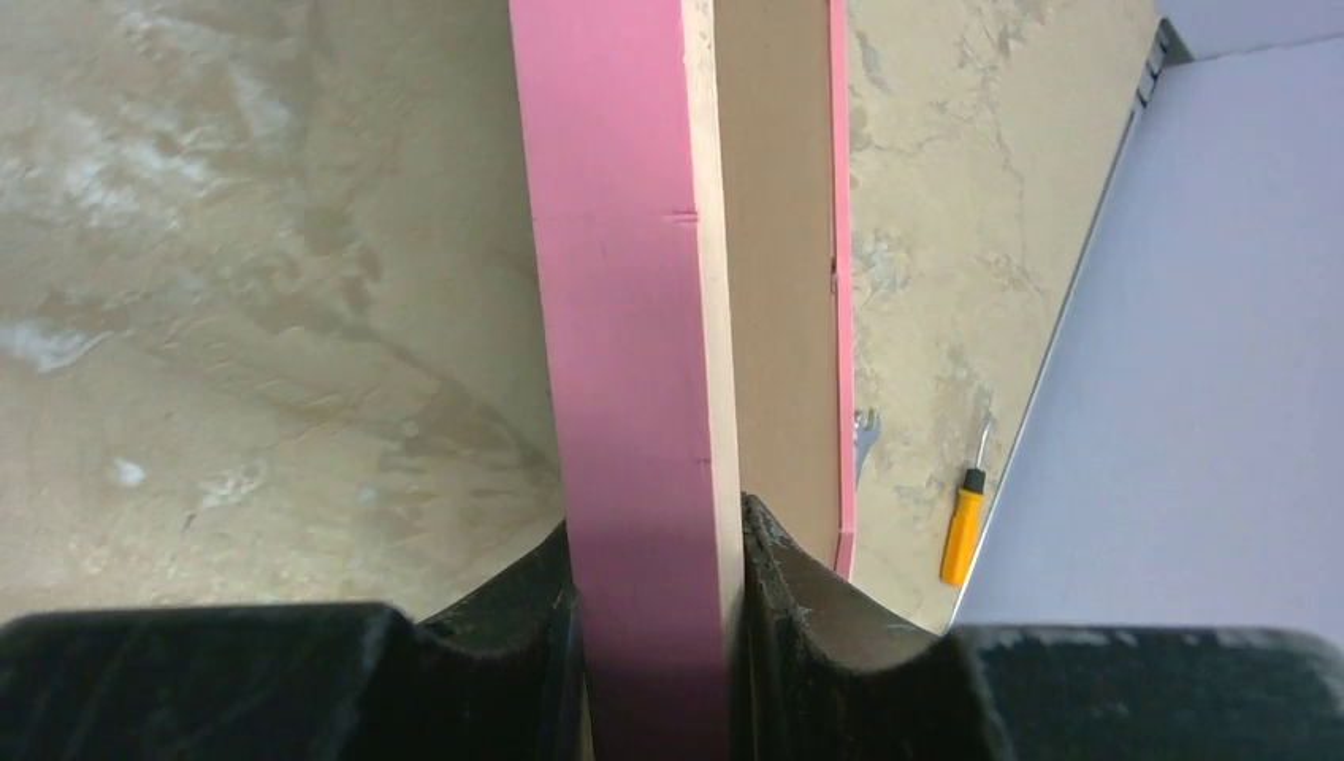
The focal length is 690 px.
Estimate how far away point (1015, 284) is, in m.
0.519
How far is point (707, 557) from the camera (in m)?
0.084
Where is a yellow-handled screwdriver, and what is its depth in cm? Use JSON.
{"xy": [964, 531], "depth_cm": 50.6}
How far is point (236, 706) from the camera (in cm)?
3.1
